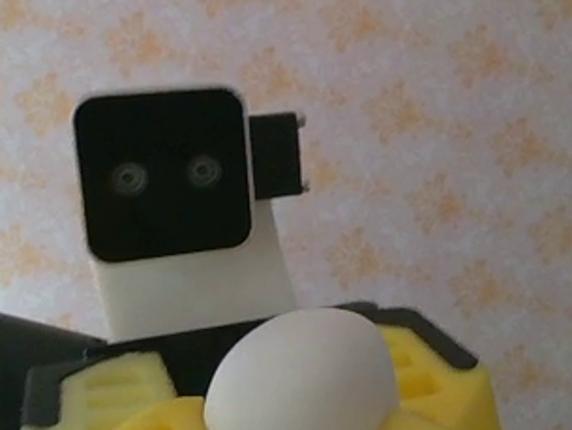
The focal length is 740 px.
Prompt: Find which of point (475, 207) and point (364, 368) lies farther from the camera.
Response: point (475, 207)

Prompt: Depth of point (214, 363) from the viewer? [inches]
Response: 6.9

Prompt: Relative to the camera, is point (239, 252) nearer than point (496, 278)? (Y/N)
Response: Y

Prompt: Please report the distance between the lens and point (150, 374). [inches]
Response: 6.2

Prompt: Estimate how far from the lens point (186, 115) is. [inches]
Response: 7.0

